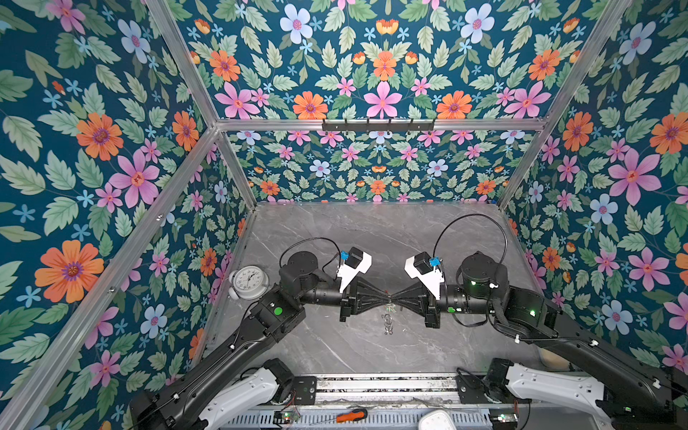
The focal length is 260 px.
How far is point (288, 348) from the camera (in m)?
0.836
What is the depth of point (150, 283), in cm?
70.3
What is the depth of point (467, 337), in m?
0.856
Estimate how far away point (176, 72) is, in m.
0.788
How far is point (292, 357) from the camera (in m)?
0.819
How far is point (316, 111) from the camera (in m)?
0.925
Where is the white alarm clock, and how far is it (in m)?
(248, 282), 0.928 m
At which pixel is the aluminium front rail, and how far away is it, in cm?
(423, 389), 76.8 cm
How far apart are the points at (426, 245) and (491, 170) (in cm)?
43.7
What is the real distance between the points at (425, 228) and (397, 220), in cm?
12.3
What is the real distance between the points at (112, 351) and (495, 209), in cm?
138.2
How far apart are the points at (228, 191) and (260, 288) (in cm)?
44.1
